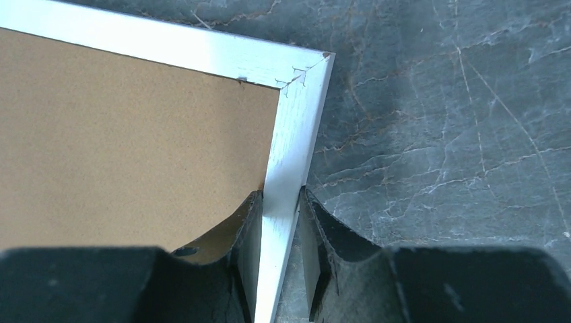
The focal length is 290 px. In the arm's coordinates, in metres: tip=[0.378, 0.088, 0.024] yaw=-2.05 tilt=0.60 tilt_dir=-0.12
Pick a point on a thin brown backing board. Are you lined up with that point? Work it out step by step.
Thin brown backing board: at (135, 136)
Where the gripper would land if it went straight down: (286, 184)
Offset right in the image ~ -0.091 m
Offset up in the image ~ 0.023 m
Image right, in the arm's axes = (cos(yaw), sin(yaw)) = (cos(-2.05), sin(-2.05)) = (-0.461, -0.887)
Image up, in the arm's axes = (-sin(yaw), cos(yaw)) = (0.887, -0.461)
Move = offset right * image right + offset up * image up = -0.091 * (-0.461, -0.887) + 0.023 * (0.887, -0.461) = (0.062, 0.070) m
Target = tip + move = (0.378, 0.088) + (0.062, 0.070) = (0.440, 0.158) m
Distance to move = sqrt(0.062**2 + 0.070**2) = 0.094 m
Lined up (within 0.02 m)? 0.094 >= 0.02, so no
